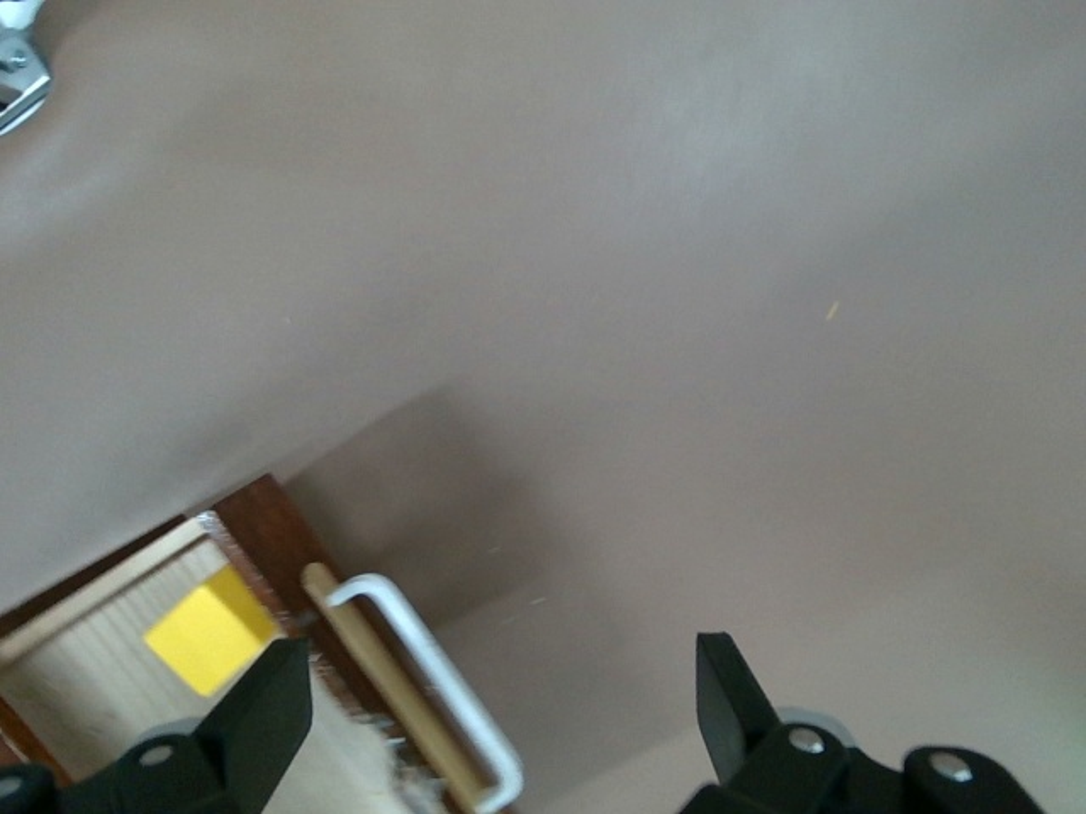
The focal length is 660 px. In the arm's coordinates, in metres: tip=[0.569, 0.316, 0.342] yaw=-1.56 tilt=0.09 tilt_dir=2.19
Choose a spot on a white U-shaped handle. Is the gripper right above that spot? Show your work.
White U-shaped handle: pixel (394, 606)
Where the gripper would land: (561, 413)
Error right in the image ≈ -0.093 m
Error up in the image ≈ -0.090 m
Image right, in the arm's axes = (cos(yaw), sin(yaw)) = (cos(-1.56), sin(-1.56)) = (0.011, -1.000)
Image up, in the arm's axes = (-sin(yaw), cos(yaw)) = (1.000, 0.011)
Move = error right × image right + error up × image up = -0.093 × (0.011, -1.000) + (-0.090) × (1.000, 0.011) = (-0.091, 0.092) m
Target = tip + move = (0.569, 0.316) + (-0.091, 0.092) = (0.478, 0.408) m
Length of the move = √((-0.091)² + 0.092²) = 0.129 m
Lined up (within 0.02 m)? 0.129 ≥ 0.02, so no
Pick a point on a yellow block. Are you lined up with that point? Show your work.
Yellow block: pixel (216, 628)
Where the gripper would land: (561, 413)
Error right in the image ≈ -0.186 m
Error up in the image ≈ -0.092 m
Image right, in the arm's axes = (cos(yaw), sin(yaw)) = (cos(-1.56), sin(-1.56)) = (0.011, -1.000)
Image up, in the arm's axes = (-sin(yaw), cos(yaw)) = (1.000, 0.011)
Move = error right × image right + error up × image up = -0.186 × (0.011, -1.000) + (-0.092) × (1.000, 0.011) = (-0.094, 0.185) m
Target = tip + move = (0.569, 0.316) + (-0.094, 0.185) = (0.475, 0.501) m
Length of the move = √((-0.094)² + 0.185²) = 0.208 m
Lined up (within 0.02 m)? 0.208 ≥ 0.02, so no
